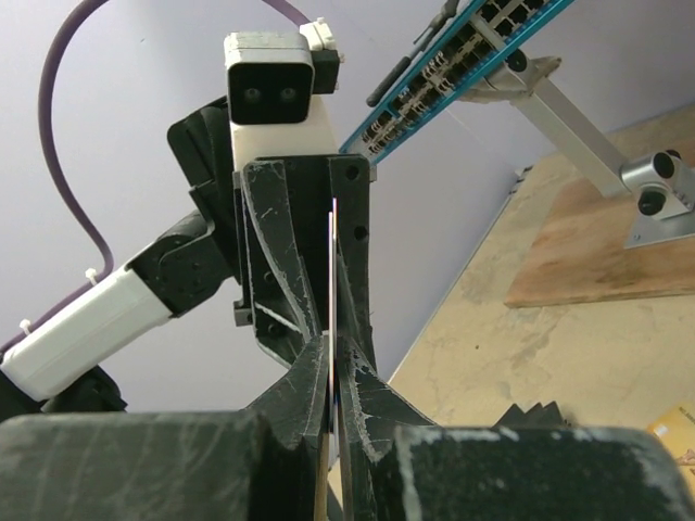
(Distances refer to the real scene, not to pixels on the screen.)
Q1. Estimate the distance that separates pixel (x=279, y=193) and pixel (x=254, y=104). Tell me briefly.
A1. It's about 5.0cm.

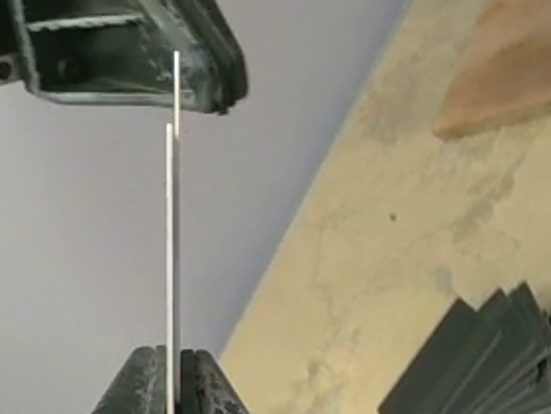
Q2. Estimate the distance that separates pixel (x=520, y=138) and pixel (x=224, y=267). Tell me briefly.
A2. It's about 39.6cm.

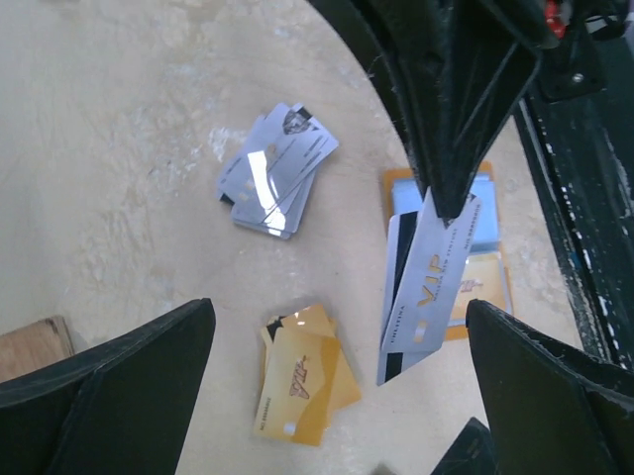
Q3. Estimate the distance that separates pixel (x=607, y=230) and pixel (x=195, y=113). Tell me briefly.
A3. It's about 40.6cm.

